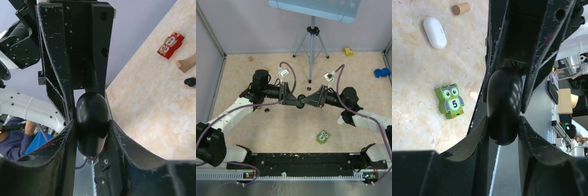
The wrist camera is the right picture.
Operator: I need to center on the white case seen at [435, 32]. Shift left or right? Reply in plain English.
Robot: To reach the white case seen at [435, 32], the hand has to go left.
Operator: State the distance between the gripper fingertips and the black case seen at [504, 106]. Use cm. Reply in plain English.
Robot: The distance from the fingertips to the black case seen at [504, 106] is 3.8 cm.
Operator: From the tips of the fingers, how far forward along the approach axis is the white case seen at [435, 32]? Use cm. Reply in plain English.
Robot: The remaining forward travel before the fingers are even with the white case seen at [435, 32] is 25.7 cm.
